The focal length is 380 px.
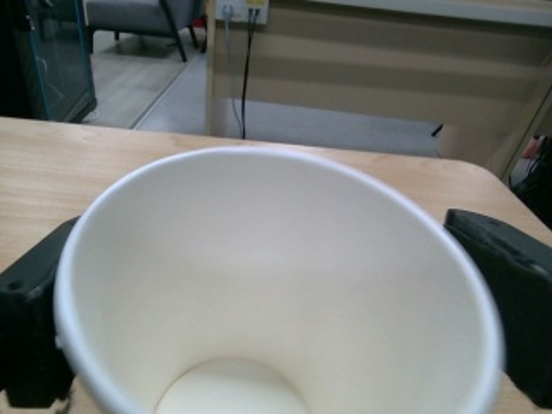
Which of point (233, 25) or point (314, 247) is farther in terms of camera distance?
point (233, 25)

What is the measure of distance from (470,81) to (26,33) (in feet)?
5.01

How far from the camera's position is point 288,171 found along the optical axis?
9.4 cm

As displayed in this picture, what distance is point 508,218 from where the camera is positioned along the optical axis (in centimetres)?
27.7

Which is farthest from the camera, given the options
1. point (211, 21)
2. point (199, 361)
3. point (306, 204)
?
point (211, 21)

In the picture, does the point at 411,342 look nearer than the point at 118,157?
Yes

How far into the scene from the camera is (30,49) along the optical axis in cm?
121.8

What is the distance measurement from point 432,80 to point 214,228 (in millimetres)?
1450

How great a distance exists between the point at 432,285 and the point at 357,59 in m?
1.36

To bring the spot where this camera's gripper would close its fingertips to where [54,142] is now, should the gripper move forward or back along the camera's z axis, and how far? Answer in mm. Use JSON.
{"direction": "forward", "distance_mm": 174}

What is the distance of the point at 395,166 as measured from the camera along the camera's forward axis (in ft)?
1.06

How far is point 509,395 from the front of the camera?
159 mm

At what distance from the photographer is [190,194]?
89 mm

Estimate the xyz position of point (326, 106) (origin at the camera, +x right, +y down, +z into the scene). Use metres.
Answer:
(0.184, -0.371, 1.396)

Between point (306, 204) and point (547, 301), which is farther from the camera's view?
point (306, 204)

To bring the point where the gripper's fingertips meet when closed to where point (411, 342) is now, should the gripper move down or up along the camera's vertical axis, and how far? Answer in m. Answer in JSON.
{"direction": "down", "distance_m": 0.021}

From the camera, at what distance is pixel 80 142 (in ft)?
0.96

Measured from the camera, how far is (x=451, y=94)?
1.38 m

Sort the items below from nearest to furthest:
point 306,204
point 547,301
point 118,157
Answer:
point 547,301, point 306,204, point 118,157

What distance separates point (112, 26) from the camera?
8.950ft

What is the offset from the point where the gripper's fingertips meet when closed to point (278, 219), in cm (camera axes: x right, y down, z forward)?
(0.0, -0.3, -1.4)

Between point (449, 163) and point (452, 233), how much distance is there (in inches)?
11.09

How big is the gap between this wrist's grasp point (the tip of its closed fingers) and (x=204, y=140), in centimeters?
22.6

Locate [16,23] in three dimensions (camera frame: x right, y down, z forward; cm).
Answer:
(-81.9, -58.1, 111.4)

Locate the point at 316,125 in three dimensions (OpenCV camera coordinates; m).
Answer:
(0.227, -0.471, 2.179)

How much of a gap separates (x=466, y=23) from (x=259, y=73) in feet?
2.26

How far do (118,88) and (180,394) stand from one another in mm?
2503
